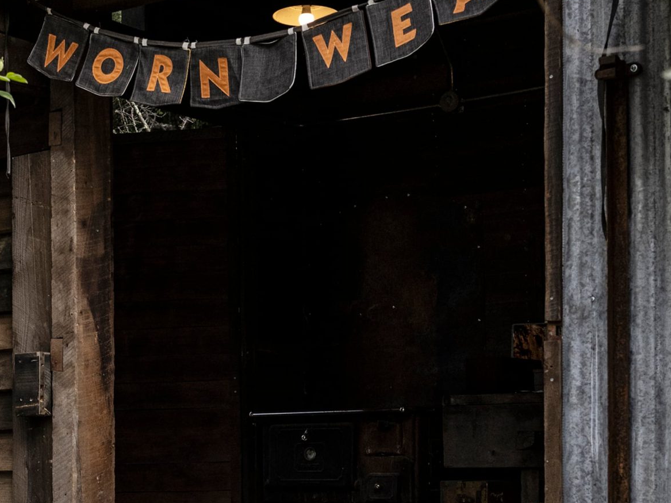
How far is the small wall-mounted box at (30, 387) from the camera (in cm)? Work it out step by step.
Edges: (32, 351), (32, 416)
True size ≈ 27.5 cm
Size in the image = 416 − 351 = 65 px
Focal length ≈ 1340 px
Distance from the camera = focal length × true size / size in the image = 1340 × 27.5 / 65 = 566.9 cm
